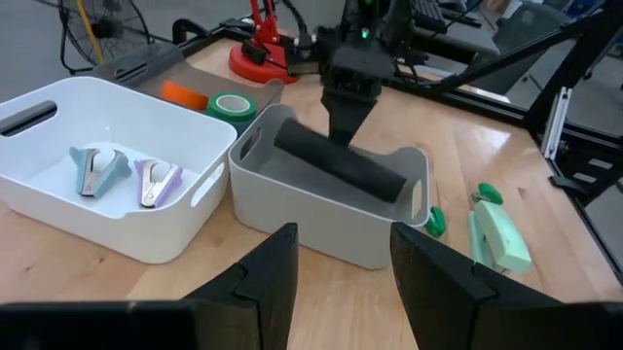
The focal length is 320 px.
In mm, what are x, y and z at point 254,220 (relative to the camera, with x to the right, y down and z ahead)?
(-61, 43, 323)

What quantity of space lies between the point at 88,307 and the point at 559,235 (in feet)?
1.801

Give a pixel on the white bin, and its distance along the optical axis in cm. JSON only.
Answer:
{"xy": [118, 185], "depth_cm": 33.1}

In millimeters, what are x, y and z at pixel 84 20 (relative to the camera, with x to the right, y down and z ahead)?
(-1291, -884, 1749)

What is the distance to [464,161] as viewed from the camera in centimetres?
53.4

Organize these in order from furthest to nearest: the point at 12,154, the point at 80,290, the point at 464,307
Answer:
the point at 12,154 > the point at 80,290 > the point at 464,307

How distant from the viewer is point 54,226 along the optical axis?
0.284 meters

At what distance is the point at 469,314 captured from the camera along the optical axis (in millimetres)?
60

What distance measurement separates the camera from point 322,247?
0.322m

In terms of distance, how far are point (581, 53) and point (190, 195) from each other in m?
0.737

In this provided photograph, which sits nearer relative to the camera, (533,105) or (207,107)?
(207,107)

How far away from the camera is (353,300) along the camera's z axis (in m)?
0.297

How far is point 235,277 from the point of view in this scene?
2.63 inches

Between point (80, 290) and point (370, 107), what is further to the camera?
point (370, 107)

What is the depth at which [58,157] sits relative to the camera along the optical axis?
0.339 m

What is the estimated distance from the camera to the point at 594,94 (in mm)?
3396

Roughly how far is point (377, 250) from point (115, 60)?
38.8cm

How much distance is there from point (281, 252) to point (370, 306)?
24.6 centimetres
